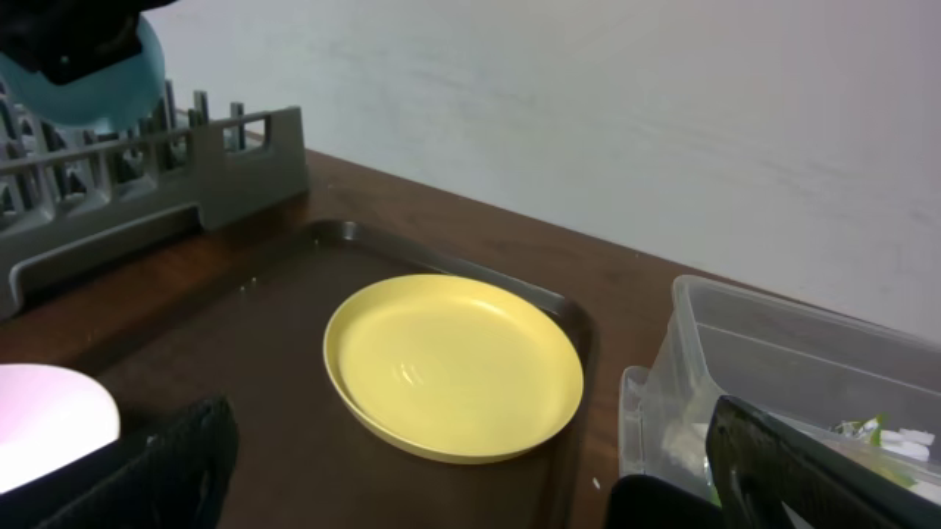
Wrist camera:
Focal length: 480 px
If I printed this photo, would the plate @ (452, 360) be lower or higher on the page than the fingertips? higher
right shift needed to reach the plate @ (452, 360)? no
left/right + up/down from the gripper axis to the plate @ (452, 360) left: 1.2 cm, then down: 14.3 cm
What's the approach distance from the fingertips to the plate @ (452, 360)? 22.2 cm
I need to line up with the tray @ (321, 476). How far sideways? left: 8.0 cm
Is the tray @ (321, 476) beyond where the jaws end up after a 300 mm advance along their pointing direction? no
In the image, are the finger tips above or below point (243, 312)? below
